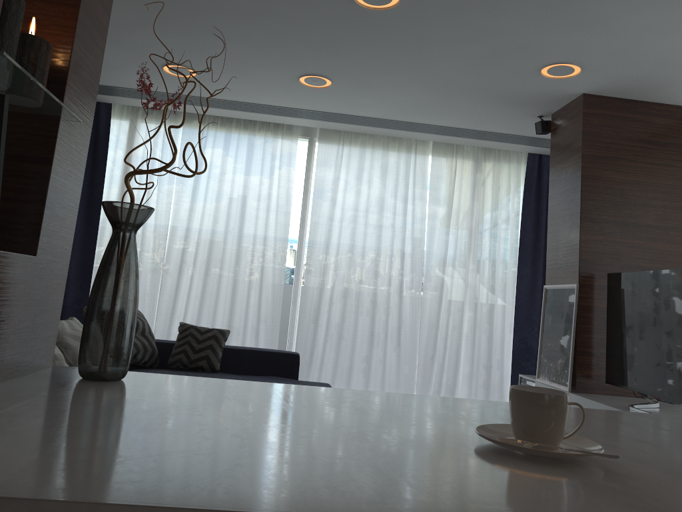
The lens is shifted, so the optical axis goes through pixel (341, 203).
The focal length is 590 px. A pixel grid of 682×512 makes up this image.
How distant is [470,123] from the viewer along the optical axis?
5048mm

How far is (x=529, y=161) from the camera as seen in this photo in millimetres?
5815

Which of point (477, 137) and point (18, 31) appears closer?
point (18, 31)

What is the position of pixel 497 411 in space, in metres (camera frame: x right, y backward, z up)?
(0.32, -1.19, -0.42)

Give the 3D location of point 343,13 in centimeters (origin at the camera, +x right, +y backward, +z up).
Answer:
(1, -334, 108)

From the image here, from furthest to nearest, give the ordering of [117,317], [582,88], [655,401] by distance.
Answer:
[117,317], [582,88], [655,401]

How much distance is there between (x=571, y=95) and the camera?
422cm

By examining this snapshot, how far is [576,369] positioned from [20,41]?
3775mm

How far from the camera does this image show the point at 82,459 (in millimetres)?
622

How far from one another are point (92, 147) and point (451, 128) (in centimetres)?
329

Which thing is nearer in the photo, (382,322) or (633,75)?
(633,75)

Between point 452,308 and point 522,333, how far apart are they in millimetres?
697

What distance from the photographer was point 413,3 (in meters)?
3.16

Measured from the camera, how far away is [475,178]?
571 cm

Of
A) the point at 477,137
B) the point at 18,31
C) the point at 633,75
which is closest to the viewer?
the point at 18,31

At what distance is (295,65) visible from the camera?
4.14 metres

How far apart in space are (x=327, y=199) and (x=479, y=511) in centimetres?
505

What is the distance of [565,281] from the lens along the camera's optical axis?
412 cm

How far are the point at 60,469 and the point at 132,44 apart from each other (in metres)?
3.90

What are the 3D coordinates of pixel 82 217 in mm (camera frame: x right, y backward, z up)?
(-2332, -5315, -122)

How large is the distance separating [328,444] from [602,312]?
3.63 metres

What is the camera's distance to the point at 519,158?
580 centimetres

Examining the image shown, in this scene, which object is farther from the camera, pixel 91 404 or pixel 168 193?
pixel 168 193
